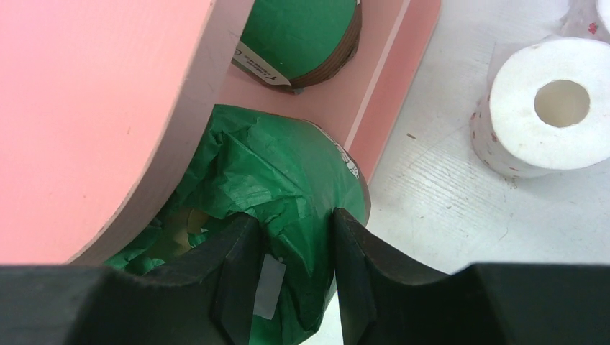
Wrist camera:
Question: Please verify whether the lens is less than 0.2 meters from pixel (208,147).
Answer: Yes

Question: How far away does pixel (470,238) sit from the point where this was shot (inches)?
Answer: 14.6 inches

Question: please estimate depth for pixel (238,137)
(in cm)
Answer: 11.9 centimeters

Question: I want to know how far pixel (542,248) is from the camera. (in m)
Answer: 0.344 meters

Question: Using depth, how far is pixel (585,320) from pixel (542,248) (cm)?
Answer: 40.2 centimeters

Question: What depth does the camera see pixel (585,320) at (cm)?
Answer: 3.0 centimeters

